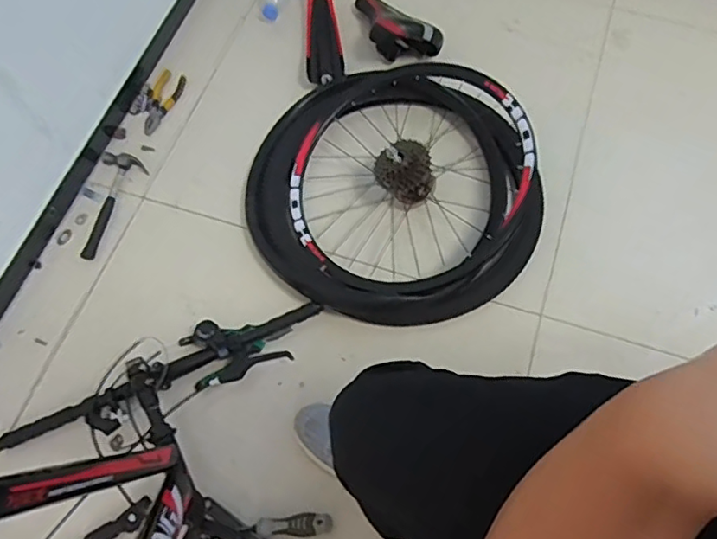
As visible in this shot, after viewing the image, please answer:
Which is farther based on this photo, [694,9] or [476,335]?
[694,9]

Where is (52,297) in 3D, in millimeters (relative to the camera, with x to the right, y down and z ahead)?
(-547, 51, 1062)

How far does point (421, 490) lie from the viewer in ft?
1.467

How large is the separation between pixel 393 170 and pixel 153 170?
490mm

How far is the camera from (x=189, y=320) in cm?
104.9

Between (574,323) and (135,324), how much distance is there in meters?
0.787

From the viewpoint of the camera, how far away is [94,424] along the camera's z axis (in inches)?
36.70

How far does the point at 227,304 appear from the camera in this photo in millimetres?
1056

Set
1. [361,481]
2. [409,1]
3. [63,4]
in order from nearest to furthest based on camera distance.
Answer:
[361,481] < [63,4] < [409,1]

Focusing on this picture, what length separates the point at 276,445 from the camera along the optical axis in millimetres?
978

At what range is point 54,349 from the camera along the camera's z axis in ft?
3.321

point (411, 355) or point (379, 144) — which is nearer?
point (411, 355)

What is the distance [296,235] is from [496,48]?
64.4cm

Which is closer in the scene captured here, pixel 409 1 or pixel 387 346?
pixel 387 346

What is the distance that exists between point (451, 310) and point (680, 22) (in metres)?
0.918

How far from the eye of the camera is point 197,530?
2.778 feet

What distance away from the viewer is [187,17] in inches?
52.16

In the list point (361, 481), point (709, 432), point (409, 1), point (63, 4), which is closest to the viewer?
point (709, 432)

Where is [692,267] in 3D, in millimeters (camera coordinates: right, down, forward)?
(663, -3, 1114)

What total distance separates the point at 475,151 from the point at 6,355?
3.018 ft

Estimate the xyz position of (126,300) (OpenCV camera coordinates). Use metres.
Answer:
(-0.416, 0.057, 1.059)

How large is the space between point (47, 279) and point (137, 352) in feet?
0.843

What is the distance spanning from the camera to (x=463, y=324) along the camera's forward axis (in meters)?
1.016
